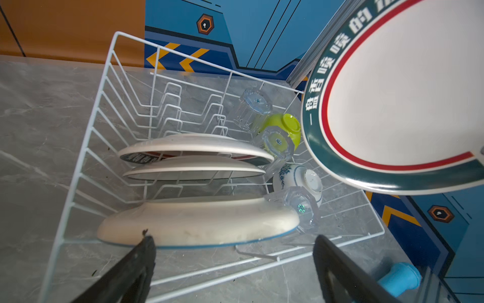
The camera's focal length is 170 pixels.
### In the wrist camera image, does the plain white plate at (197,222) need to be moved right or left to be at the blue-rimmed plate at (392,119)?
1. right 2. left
1

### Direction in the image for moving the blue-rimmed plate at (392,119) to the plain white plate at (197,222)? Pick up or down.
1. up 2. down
2

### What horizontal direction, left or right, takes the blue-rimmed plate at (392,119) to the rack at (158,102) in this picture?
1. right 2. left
2

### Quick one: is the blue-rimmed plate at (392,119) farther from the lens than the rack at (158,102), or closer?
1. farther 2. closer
2

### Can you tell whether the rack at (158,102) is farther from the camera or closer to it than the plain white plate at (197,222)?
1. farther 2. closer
1

